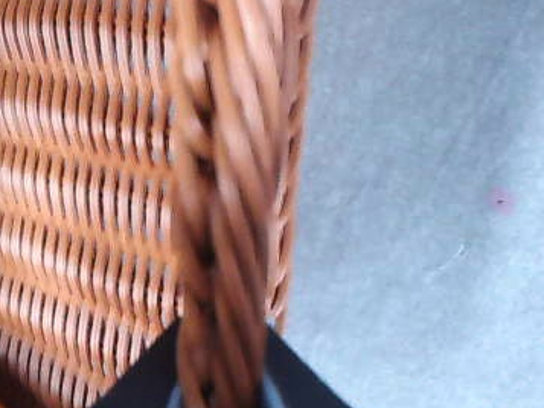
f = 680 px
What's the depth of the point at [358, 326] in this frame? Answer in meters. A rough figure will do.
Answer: 0.33 m
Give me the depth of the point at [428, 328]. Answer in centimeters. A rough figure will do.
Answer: 33 cm
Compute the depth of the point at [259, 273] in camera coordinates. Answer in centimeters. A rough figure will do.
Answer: 10 cm
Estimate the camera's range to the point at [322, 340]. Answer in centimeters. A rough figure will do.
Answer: 33 cm
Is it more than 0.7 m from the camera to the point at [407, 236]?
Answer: No
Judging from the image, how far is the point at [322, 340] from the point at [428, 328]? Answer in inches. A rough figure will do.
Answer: 2 in
